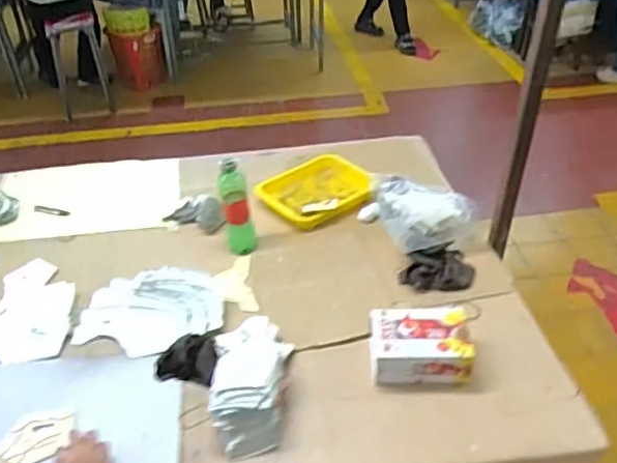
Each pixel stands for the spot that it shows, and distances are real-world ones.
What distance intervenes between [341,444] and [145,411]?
0.984ft

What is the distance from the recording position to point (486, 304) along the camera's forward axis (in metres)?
1.074

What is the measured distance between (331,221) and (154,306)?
16.89 inches

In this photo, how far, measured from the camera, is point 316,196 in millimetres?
1339

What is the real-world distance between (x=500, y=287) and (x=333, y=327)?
325 millimetres

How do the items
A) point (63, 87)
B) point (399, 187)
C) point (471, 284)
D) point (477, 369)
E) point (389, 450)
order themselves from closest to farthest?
point (389, 450) → point (477, 369) → point (471, 284) → point (399, 187) → point (63, 87)

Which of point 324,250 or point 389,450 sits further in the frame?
point 324,250

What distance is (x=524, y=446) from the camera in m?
0.869

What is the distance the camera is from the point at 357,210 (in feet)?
4.185

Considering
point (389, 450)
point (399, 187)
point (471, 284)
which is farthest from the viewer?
point (399, 187)

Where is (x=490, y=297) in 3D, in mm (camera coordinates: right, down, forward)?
(328, 120, 1084)

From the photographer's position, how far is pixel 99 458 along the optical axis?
79.7cm

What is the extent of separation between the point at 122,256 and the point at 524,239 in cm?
157.9

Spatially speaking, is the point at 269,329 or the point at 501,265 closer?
the point at 269,329

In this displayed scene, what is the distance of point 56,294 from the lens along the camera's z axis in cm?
104.0

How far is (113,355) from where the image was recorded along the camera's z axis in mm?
983

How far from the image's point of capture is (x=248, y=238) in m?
1.192

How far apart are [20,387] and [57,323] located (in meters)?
0.137

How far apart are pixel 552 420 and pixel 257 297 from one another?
52.0cm

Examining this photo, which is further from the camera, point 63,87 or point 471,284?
point 63,87

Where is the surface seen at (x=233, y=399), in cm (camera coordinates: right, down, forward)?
(-10.7, 23.8, 83.3)

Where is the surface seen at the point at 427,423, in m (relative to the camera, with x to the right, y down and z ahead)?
(0.178, 0.289, 0.895)

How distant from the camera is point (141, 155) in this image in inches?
103.86
